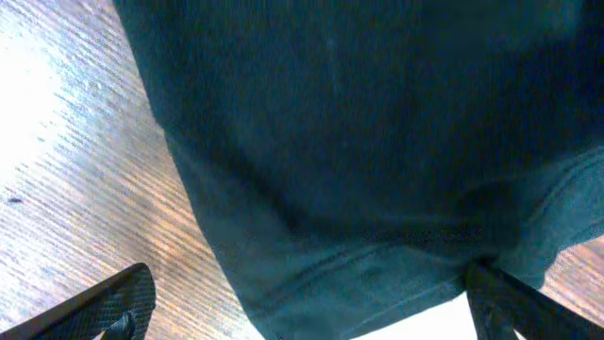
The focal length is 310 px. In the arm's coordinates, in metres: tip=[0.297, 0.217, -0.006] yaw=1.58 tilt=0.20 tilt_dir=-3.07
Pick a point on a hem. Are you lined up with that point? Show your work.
Hem: at (359, 274)
Going straight down, the gripper lands at: (298, 275)
Gap right in the picture ≈ 0.019 m
Gap up in the picture ≈ 0.001 m
Picture right, in the arm's axes = (cos(yaw), sin(yaw)) = (cos(1.58), sin(1.58)) = (-0.009, 1.000)
Picture up, in the arm's axes = (-sin(yaw), cos(yaw)) = (-1.000, -0.009)
Move = gap right × picture right + gap up × picture up = 0.019 × (-0.009, 1.000) + 0.001 × (-1.000, -0.009) = (-0.001, 0.019) m
New position = tip + move = (0.297, 0.217) + (-0.001, 0.019) = (0.296, 0.236) m
Distance to move = √((-0.001)² + 0.019²) = 0.019 m
Lined up (within 0.02 m)? 0.019 < 0.02, so yes
